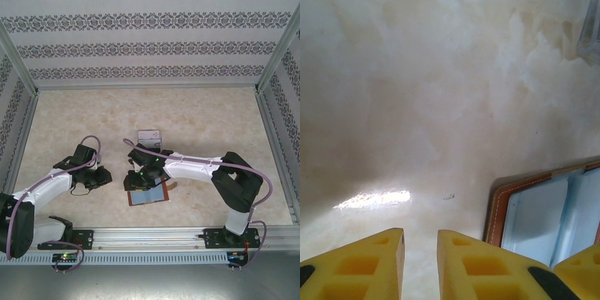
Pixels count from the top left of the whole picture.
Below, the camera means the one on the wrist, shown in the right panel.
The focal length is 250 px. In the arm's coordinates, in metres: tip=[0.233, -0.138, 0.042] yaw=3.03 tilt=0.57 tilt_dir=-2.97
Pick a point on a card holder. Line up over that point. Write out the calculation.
Card holder: at (556, 214)
Going straight down, the gripper lands at: (387, 205)
Gap right in the picture ~ 0.129 m
Gap up in the picture ~ -0.041 m
Picture right, in the arm's axes = (cos(yaw), sin(yaw)) = (cos(3.03), sin(3.03)) = (-0.994, 0.111)
Picture up, in the arm's axes = (-sin(yaw), cos(yaw)) = (-0.111, -0.994)
Move = gap right * picture right + gap up * picture up = 0.129 * (-0.994, 0.111) + (-0.041) * (-0.111, -0.994) = (-0.124, 0.055) m
Goal = tip + move = (0.233, -0.138) + (-0.124, 0.055) = (0.109, -0.083) m
Length of the move = sqrt((-0.124)**2 + 0.055**2) = 0.136 m
Lined up already (within 0.02 m)? 0.136 >= 0.02, so no
